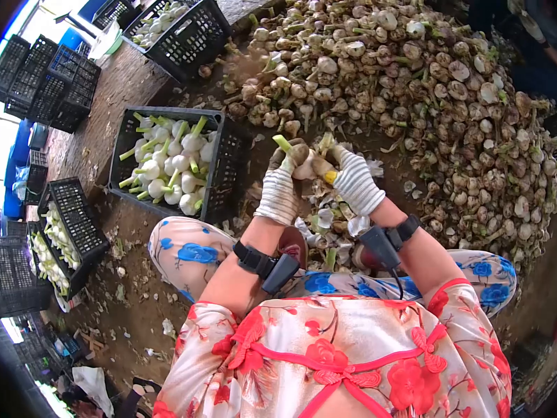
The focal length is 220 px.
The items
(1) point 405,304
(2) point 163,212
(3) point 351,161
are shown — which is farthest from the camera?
(2) point 163,212

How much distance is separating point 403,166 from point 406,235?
41.5 cm

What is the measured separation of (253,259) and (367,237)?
0.17m

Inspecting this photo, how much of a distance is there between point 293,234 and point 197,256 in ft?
1.11

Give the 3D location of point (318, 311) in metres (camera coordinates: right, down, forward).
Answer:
(0.045, 0.119, 0.226)

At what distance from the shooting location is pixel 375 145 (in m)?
0.61

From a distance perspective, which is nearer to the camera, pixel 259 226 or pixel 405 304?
pixel 405 304

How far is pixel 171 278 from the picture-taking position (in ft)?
1.11

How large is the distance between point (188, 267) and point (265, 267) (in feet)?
0.43

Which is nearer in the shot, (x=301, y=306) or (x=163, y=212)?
(x=301, y=306)

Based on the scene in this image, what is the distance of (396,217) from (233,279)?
26.4 cm

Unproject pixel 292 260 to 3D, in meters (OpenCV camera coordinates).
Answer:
(0.021, 0.080, 0.329)

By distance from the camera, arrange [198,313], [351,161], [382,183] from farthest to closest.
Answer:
1. [382,183]
2. [351,161]
3. [198,313]

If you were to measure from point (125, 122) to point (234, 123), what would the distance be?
40.3 centimetres

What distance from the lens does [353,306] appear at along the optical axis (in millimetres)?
230

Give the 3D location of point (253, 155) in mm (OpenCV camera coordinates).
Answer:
(-83, -176, 695)

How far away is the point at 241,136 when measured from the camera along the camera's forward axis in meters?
0.59

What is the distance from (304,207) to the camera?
66.4cm

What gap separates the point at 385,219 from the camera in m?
0.29

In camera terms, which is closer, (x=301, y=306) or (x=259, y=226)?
(x=301, y=306)

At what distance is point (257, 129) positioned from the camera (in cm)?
69.3

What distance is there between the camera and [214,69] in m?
0.68

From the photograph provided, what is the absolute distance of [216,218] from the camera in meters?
0.60
